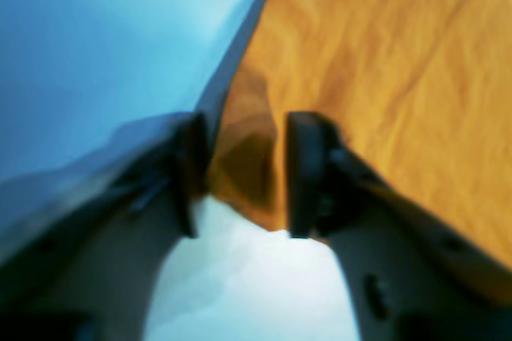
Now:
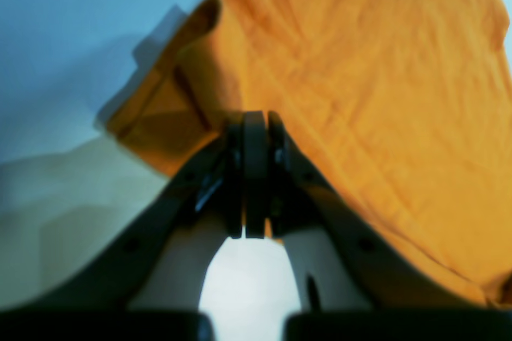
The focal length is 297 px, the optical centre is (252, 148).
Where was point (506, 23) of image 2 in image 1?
out of view
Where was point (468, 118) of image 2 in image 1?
out of view
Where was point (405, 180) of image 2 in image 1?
out of view
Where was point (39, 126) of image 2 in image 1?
out of view
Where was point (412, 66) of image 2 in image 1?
out of view
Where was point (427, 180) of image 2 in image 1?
out of view
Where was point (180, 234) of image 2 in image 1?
on the gripper
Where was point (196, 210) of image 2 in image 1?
on the gripper
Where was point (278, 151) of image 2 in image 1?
on the gripper
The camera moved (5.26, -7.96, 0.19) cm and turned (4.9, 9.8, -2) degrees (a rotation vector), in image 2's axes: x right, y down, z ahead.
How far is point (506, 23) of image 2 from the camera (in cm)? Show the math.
In image 1: out of view, so can't triangulate
Depth by eye ≈ 26.3 cm
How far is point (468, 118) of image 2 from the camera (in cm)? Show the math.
In image 1: out of view, so can't triangulate
Depth by eye ≈ 26.1 cm
